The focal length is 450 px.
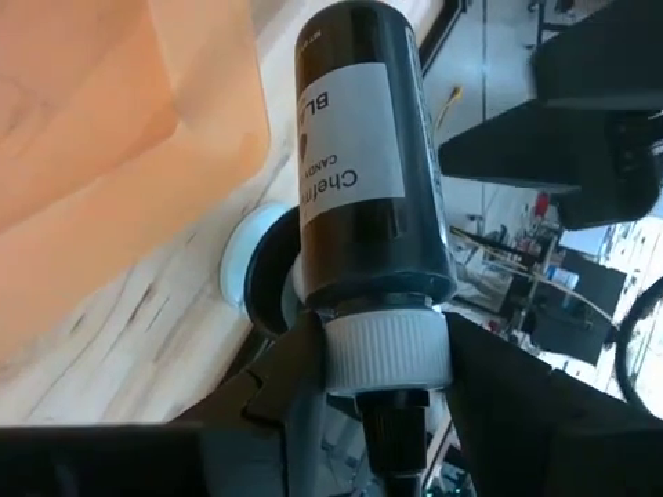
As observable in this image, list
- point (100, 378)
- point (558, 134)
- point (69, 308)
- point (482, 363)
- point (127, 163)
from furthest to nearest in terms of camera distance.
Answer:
point (100, 378) > point (127, 163) > point (69, 308) > point (558, 134) > point (482, 363)

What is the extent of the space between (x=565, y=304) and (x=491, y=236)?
879 mm

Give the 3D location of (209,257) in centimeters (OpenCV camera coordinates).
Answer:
(-9.8, 0.7, 36.3)

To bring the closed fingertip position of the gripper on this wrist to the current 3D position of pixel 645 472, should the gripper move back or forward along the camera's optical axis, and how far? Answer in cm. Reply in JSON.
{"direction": "back", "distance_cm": 6.6}

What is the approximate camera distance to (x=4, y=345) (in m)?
0.180

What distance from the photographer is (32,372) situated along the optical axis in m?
0.266

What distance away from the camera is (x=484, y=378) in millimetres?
78

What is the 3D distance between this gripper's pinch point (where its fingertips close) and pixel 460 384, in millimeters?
25

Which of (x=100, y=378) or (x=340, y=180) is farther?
(x=100, y=378)

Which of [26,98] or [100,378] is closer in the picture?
[26,98]

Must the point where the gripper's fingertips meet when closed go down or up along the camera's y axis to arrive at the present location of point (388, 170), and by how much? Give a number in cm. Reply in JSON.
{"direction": "up", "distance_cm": 3.7}

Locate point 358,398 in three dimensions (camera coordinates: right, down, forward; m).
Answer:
(0.006, 0.031, 0.093)

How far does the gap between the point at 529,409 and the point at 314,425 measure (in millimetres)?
40

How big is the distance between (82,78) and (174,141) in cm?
6.8

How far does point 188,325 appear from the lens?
1.213ft

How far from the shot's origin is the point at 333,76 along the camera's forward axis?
112 millimetres

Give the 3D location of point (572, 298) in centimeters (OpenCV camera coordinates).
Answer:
(171.4, 35.8, 313.1)

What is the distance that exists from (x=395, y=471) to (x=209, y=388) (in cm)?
37.4

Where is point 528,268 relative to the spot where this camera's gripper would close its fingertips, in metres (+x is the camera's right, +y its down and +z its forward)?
(1.522, 0.136, 3.343)

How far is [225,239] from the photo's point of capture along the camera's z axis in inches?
14.66

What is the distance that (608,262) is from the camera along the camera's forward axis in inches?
139.48

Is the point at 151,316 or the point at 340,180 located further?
the point at 151,316

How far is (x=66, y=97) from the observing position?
9.08 inches

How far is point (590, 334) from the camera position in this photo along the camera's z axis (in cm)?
301.5

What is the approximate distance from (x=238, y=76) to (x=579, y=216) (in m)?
0.185

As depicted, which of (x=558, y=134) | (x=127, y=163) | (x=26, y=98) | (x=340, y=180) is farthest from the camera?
(x=127, y=163)

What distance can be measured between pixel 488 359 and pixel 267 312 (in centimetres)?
25.4
